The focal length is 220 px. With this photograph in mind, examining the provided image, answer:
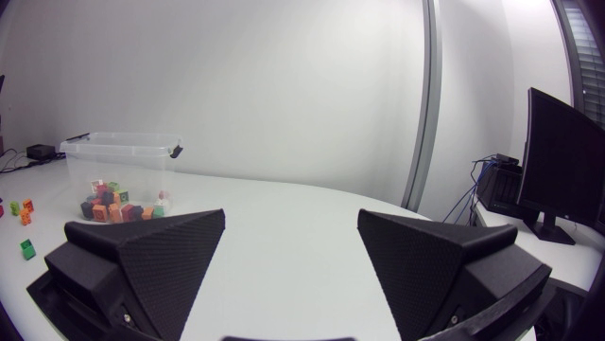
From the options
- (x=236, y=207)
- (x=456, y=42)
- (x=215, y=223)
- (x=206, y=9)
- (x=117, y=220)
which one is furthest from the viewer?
(x=456, y=42)

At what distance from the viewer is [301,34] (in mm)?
713

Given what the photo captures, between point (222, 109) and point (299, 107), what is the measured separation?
281 millimetres

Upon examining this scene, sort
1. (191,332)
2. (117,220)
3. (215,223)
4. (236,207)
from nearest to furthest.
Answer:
(215,223), (191,332), (117,220), (236,207)

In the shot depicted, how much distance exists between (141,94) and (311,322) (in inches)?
35.56

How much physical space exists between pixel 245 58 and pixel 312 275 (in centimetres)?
71.0

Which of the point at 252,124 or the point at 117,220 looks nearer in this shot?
the point at 117,220

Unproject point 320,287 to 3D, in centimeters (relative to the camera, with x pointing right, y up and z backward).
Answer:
(4.3, -20.2, -29.6)

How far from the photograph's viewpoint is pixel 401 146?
0.874 meters

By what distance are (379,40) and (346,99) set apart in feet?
1.037

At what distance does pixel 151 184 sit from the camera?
34.3 centimetres

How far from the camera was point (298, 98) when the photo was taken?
0.767 meters

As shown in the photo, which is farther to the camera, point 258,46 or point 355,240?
point 258,46

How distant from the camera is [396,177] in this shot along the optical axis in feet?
2.966

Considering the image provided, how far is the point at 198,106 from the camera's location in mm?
720

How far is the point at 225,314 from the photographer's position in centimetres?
21.9

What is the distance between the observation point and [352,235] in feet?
1.544

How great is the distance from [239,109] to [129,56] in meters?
0.560

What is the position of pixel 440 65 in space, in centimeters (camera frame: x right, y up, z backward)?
(49.2, 31.3, -54.6)

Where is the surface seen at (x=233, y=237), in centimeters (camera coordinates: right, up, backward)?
(-12.2, -15.8, -40.8)

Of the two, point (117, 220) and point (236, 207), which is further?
point (236, 207)

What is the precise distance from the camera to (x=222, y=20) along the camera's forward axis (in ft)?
2.157

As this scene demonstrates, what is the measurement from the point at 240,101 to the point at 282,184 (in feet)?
1.105
